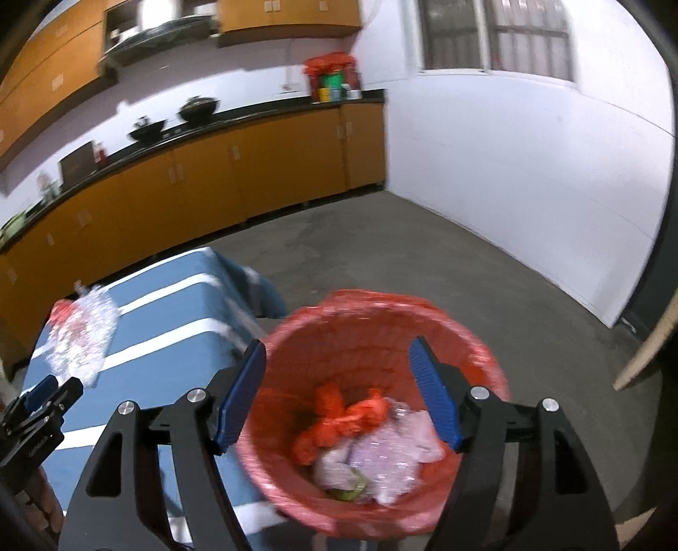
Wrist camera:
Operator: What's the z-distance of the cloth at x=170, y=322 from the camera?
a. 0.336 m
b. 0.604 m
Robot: a
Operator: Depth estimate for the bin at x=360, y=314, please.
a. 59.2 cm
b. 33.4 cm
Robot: b
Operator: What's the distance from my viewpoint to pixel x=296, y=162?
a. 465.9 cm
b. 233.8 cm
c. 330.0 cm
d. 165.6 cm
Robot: d
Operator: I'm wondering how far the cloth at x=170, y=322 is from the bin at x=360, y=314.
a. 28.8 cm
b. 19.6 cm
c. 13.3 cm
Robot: a
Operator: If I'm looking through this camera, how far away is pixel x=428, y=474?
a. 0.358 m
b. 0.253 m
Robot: b
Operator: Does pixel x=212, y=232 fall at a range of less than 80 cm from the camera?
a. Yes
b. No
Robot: b
